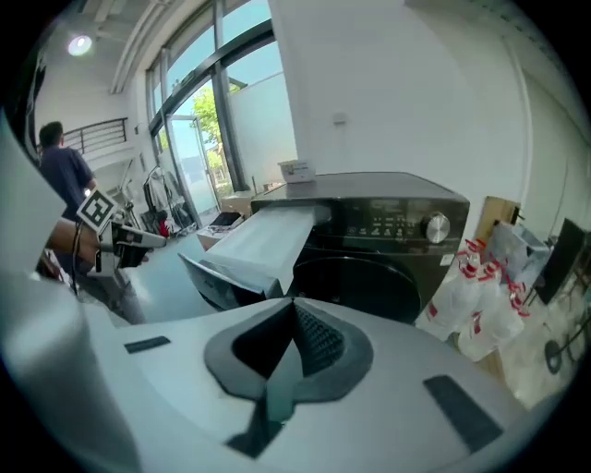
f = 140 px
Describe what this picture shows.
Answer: A fisheye view from a gripper faces a dark front-loading washing machine with its detergent drawer pulled out, in a bright room with tall windows and a person standing at the left.
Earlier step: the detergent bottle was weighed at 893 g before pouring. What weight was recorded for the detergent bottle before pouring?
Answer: 893 g
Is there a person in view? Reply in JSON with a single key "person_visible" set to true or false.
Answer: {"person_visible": true}
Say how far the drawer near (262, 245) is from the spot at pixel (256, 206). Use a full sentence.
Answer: The estimated distance from the spot at pixel (256, 206) to the drawer near (262, 245) is 0.218 m.
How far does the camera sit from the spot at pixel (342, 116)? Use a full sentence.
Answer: The distance between the camera and the spot at pixel (342, 116) comes out to 0.812 m.
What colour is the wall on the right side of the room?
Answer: White
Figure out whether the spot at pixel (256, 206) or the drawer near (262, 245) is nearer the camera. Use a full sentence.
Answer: Between the spot at pixel (256, 206) and the drawer near (262, 245), the nearer to the camera turns out to be the drawer near (262, 245).
